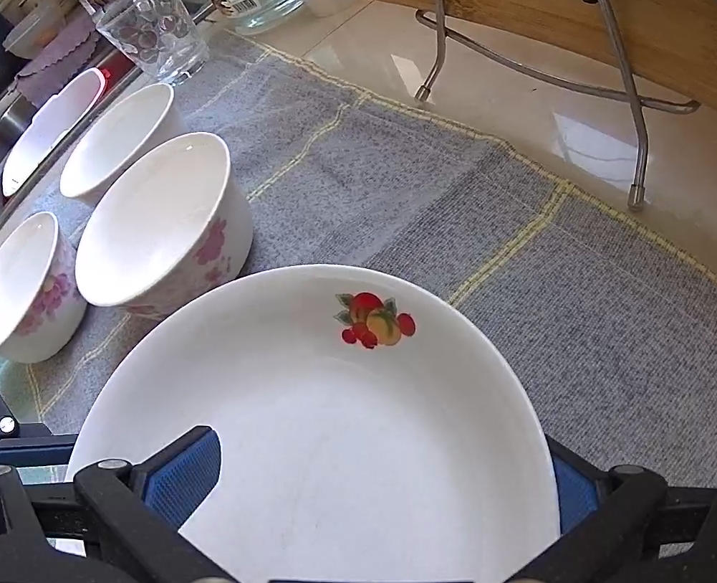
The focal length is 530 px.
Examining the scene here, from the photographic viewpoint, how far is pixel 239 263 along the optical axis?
0.936ft

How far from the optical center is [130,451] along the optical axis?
6.71 inches

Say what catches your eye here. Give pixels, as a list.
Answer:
- glass tumbler [154,29]

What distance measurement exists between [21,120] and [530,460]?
1215 mm

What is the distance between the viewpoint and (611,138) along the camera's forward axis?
24.1 cm

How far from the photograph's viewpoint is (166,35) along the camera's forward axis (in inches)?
17.05

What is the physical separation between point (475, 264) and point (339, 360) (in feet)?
0.315

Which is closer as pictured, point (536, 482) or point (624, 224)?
point (536, 482)

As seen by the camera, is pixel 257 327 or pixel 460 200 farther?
pixel 460 200

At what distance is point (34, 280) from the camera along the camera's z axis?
341 millimetres

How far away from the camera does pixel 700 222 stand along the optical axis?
0.659 feet

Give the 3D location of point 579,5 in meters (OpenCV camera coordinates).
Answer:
(0.091, -0.121, 0.187)

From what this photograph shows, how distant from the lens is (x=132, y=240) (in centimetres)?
28.9

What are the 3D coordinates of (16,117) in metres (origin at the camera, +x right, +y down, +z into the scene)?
(-0.743, -0.383, 0.943)

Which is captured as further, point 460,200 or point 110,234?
point 110,234

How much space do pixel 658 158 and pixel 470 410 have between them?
175 millimetres

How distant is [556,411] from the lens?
0.623 feet

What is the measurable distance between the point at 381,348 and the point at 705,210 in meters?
0.163
